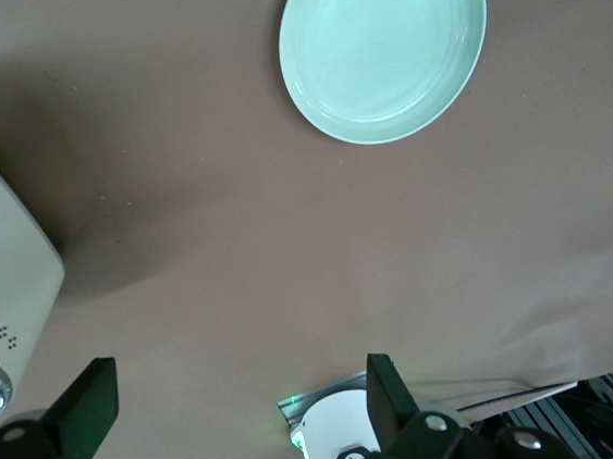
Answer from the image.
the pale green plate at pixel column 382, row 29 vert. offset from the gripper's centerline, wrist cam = Up by 20.8cm.
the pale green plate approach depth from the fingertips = 25.5cm.
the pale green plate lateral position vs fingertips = Right by 11.6cm.
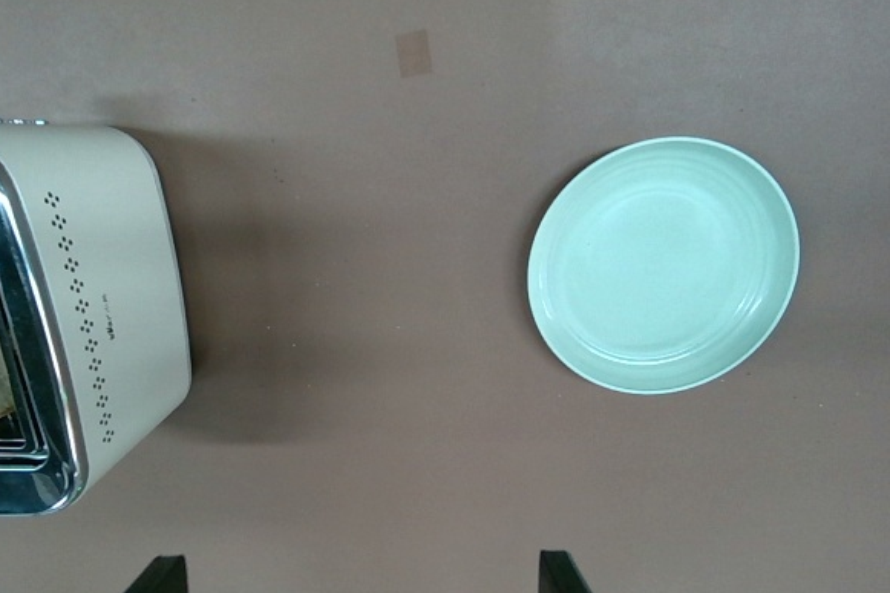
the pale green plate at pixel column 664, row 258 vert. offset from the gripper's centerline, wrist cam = Up by 10.1cm.
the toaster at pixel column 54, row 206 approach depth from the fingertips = 19.8cm.
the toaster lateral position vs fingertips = Left by 19.9cm.
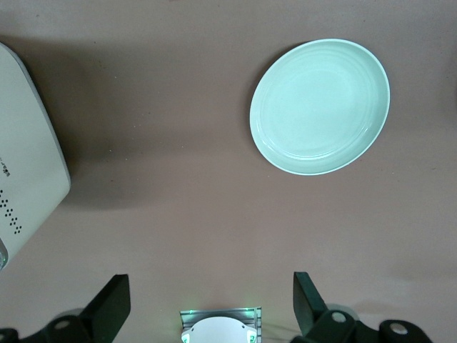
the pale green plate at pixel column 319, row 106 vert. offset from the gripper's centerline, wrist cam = Up by 14.0cm.
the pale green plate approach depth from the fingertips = 25.4cm.
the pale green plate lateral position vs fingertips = Right by 14.0cm.
